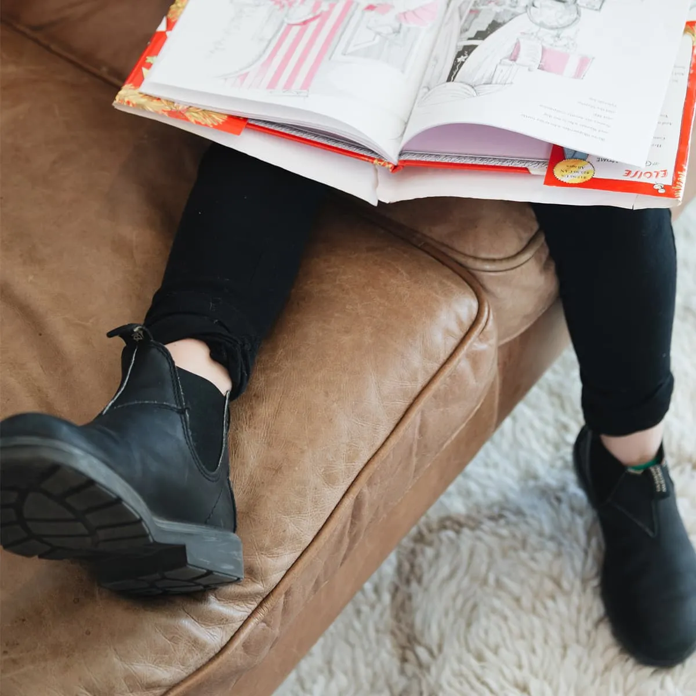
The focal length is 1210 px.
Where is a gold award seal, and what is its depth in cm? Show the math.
Pixel: (573, 171)
Endpoints: (553, 171), (594, 170)
Apparent span = √((594 − 553)² + (171 − 170)²) = 41 px
Real span ≈ 2.8 cm
Distance from the camera = focal length × real span / apparent span = 1210 × 2.8 / 41 = 82.6 cm
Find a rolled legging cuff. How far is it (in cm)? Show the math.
Pixel: (623, 414)
Endpoints: (584, 417), (669, 404)
Apparent span = √((669 − 584)² + (417 − 404)²) = 86 px
Real span ≈ 7.2 cm
Distance from the camera = focal length × real span / apparent span = 1210 × 7.2 / 86 = 101.3 cm
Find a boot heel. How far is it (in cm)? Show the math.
Pixel: (176, 564)
Endpoints: (97, 577), (240, 553)
Apparent span = √((240 − 97)² + (577 − 553)²) = 145 px
Real span ≈ 9.1 cm
Distance from the camera = focal length × real span / apparent span = 1210 × 9.1 / 145 = 75.9 cm
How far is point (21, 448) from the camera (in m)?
0.663
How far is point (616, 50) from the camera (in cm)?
86.6
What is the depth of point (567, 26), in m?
0.878
